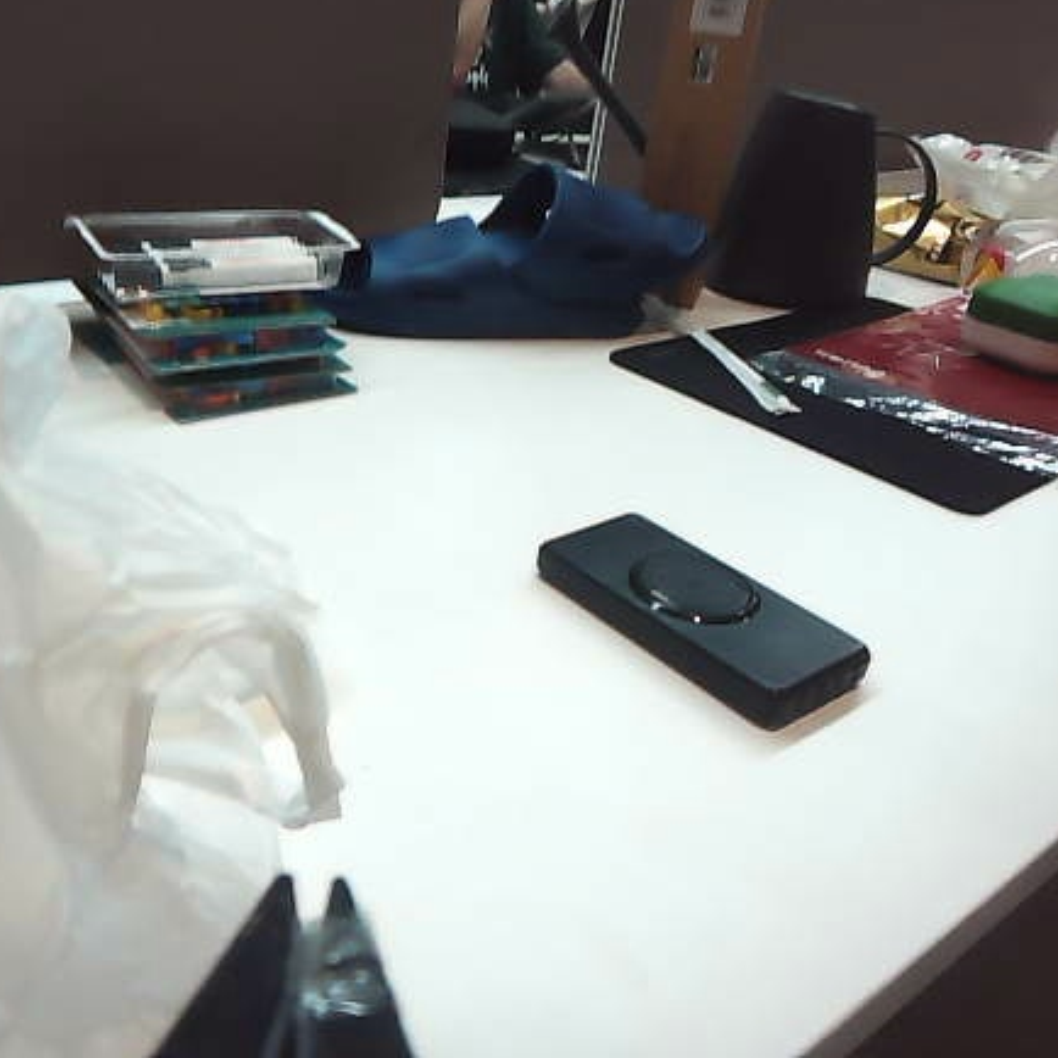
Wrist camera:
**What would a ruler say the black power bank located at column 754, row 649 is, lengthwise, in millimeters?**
Roughly 140 millimeters.

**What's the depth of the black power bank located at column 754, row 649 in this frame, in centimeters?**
Roughly 45.9 centimeters.

